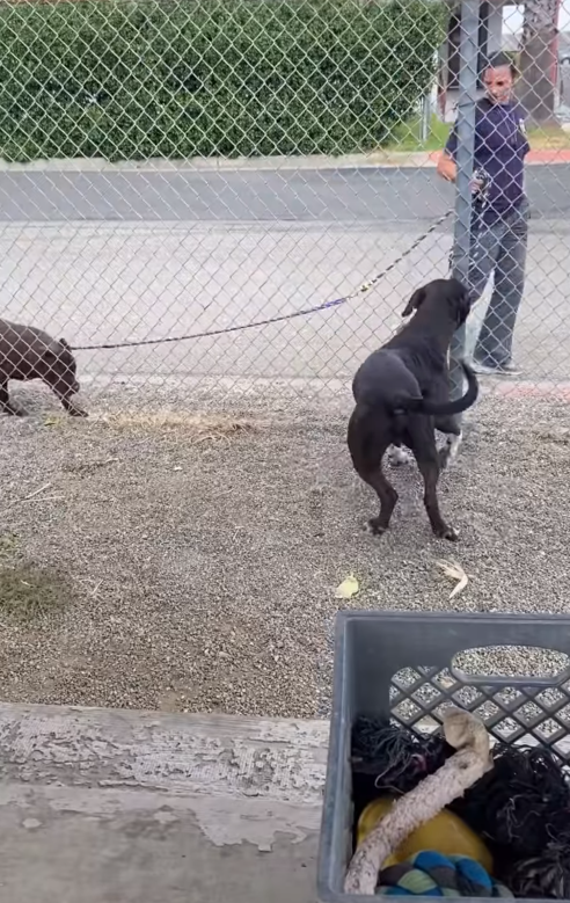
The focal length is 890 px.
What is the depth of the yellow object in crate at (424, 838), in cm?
153.6
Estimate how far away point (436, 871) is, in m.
1.373
